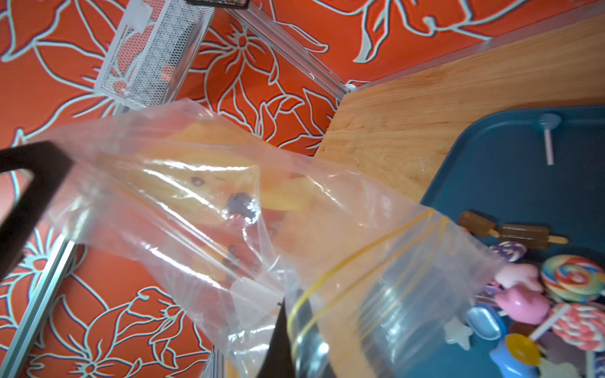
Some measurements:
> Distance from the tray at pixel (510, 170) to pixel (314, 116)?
Best guess: 19.0 inches.
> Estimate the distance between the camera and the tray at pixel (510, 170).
Roughly 7.5 inches.
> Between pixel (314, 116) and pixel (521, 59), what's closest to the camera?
Pixel (521, 59), it seems.
